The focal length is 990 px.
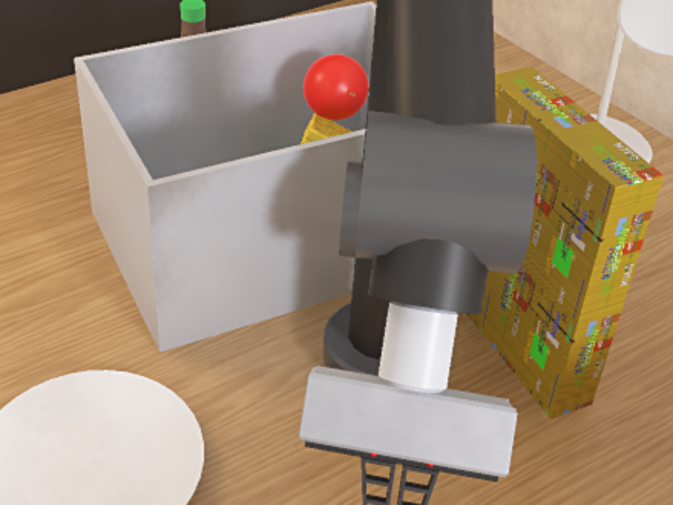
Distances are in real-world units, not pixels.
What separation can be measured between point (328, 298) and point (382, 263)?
532 millimetres

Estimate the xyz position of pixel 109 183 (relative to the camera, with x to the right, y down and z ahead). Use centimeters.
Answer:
(-25.0, -7.6, 107.5)

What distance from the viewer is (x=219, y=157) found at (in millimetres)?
1257

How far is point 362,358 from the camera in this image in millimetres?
1018

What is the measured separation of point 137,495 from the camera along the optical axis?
0.915 m

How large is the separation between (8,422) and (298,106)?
0.541 m

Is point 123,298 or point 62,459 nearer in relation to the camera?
point 62,459

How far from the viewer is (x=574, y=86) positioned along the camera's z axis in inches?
59.95

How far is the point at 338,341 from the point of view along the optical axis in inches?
40.70

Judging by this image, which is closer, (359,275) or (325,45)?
(359,275)

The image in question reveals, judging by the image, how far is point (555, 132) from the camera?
2.913 feet

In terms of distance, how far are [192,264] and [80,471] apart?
0.224m

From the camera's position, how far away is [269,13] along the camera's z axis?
1.627m

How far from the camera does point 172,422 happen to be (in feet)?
3.173

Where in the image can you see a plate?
[85,465]

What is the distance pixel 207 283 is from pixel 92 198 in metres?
0.259

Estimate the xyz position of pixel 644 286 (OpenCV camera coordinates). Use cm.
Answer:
(36.0, 3.8, 118.1)

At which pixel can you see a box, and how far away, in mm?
[567,246], 913 mm

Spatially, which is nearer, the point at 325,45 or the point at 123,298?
the point at 123,298
